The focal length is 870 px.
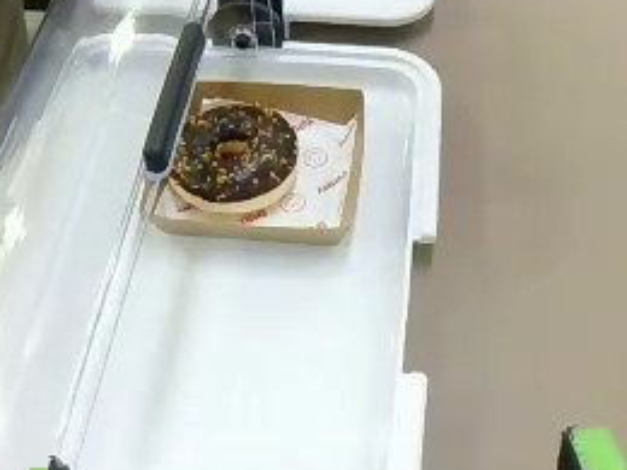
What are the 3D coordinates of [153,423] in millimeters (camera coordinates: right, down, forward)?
(-96, 115, 517)

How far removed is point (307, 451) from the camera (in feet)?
1.657

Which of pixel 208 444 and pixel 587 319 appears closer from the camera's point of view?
pixel 208 444

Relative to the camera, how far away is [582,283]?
581 millimetres

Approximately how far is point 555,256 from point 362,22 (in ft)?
0.826

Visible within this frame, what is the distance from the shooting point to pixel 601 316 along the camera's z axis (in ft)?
1.852

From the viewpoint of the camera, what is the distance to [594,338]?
0.555m

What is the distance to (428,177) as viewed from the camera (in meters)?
0.603

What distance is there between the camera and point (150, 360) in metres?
0.543

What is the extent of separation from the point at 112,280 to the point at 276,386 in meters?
0.186

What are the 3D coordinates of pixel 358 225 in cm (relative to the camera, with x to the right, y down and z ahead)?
(3.1, -0.7, 60.1)

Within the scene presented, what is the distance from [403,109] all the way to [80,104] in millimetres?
295

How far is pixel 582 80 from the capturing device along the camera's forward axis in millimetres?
692

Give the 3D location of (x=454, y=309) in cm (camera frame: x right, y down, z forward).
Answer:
(9.3, 4.9, 56.9)

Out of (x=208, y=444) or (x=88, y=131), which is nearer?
(x=88, y=131)

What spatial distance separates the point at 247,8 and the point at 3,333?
357 mm

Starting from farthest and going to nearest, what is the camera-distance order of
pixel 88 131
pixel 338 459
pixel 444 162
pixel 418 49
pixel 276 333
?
1. pixel 418 49
2. pixel 444 162
3. pixel 276 333
4. pixel 338 459
5. pixel 88 131

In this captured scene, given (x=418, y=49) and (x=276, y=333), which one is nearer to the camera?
(x=276, y=333)

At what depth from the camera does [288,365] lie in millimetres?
538

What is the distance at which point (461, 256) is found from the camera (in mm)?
594

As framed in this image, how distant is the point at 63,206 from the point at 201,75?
29.8 cm

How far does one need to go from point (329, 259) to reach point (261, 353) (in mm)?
82

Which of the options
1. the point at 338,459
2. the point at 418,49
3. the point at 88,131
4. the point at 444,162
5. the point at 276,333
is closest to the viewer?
the point at 88,131
